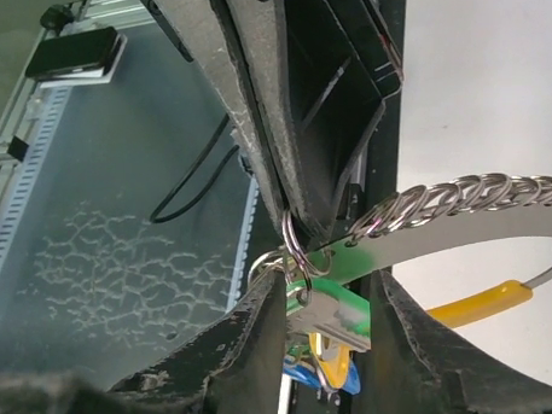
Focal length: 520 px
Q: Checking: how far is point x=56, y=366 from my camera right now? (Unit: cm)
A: 59 centimetres
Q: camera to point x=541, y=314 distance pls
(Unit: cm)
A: 42 centimetres
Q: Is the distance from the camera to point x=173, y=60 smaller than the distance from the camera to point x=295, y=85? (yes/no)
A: no
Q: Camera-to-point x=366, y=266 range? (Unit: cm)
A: 16 centimetres
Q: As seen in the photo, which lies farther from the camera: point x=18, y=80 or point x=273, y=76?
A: point x=18, y=80
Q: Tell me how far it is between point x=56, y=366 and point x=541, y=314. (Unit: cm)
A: 50 centimetres
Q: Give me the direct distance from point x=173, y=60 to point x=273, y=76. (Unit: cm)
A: 65 centimetres
